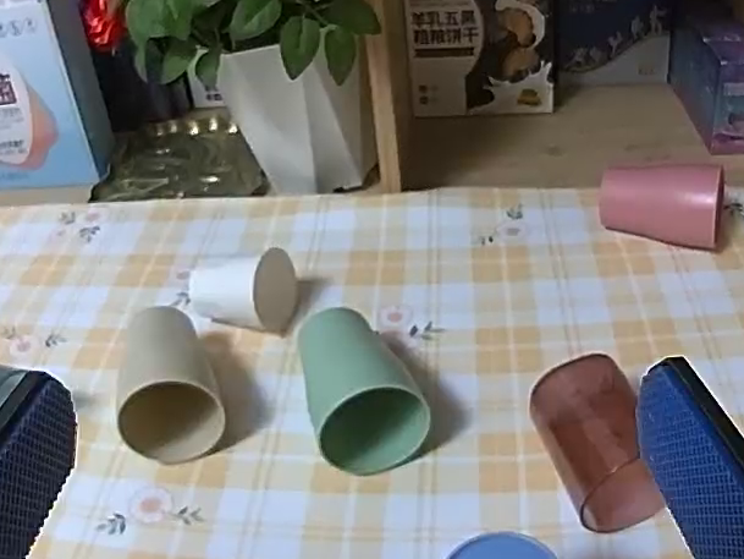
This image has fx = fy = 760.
How far is the green cup at x=372, y=429 from where the picture was taken? -> Approximately 478 mm
Set the gripper width for the green cup at x=372, y=429: how wide is it? -> Approximately 62 mm
Tell me the distance from the viewpoint to the brown cup at x=582, y=403. -> Approximately 405 mm
The brown cup at x=582, y=403 to the green cup at x=372, y=429, how far? -> Approximately 144 mm
